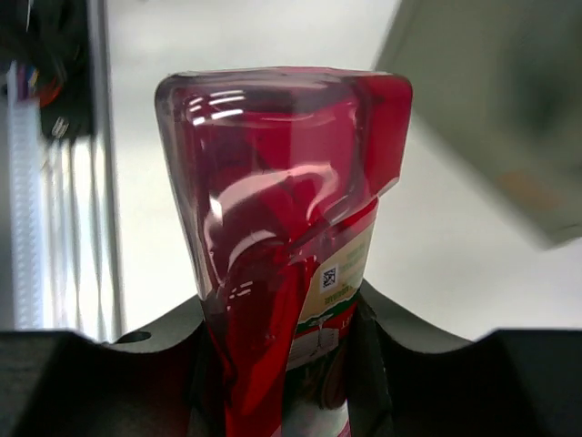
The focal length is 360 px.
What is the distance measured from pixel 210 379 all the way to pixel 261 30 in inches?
17.73

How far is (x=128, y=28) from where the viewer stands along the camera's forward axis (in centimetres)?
45.5

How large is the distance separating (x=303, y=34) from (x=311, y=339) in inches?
16.90

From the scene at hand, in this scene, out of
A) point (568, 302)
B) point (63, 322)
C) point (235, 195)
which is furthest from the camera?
point (63, 322)

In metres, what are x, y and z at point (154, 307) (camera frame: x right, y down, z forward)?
(-0.167, 0.101, 0.422)

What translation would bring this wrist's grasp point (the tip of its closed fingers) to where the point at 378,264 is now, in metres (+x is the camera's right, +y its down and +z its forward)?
(0.096, 0.028, 0.251)

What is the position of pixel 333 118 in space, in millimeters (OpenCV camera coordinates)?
(8, -21, 73)

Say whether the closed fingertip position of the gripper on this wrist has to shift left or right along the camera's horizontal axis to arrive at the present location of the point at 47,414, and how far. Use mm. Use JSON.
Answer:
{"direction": "left", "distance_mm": 21}

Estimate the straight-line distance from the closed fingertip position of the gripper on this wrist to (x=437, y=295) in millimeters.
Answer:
297

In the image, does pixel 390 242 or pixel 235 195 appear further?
pixel 390 242

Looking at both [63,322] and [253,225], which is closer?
[253,225]

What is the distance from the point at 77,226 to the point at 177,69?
0.23 m

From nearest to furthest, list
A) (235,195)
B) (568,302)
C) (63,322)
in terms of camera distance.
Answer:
(235,195), (568,302), (63,322)

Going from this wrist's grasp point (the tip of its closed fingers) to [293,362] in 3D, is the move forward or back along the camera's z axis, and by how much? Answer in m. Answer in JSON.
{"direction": "back", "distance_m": 0.061}

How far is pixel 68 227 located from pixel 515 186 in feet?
1.69

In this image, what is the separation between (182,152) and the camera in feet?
0.24

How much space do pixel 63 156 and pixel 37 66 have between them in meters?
0.10

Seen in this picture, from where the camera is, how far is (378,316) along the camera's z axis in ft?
0.29

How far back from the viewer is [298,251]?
0.255ft

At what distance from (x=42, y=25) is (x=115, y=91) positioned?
5.10 inches

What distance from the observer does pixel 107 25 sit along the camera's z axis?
45.8cm

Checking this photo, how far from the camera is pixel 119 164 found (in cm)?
44.1

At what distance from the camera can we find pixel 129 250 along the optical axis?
0.43 m

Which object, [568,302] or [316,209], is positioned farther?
[568,302]

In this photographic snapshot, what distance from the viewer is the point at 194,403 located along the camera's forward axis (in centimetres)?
6.6

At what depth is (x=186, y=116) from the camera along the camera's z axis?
0.07 metres

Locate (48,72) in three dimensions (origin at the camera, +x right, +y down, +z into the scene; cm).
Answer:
(-29.6, -18.0, 42.4)
